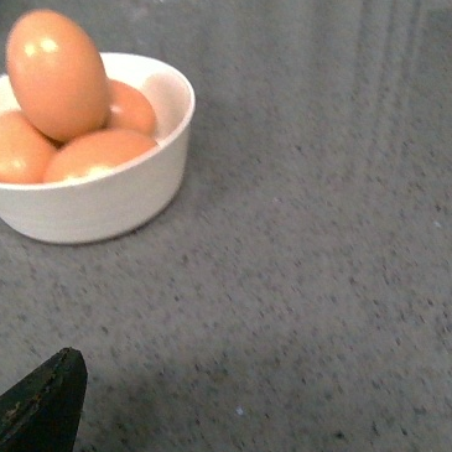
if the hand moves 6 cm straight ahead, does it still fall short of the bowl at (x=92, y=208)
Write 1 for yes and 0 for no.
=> 1
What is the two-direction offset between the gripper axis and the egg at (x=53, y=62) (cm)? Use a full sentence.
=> In the plane normal to the approach direction, the tool must move to align with the egg at (x=53, y=62) by 8.4 cm left and 3.6 cm up.
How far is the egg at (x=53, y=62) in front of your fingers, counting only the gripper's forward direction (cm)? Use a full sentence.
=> The egg at (x=53, y=62) lies ahead of the gripper tips, along the gripper axis, by 14.0 cm.
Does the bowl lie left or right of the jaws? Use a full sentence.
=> For alignment with the bowl, the direction of travel is left.
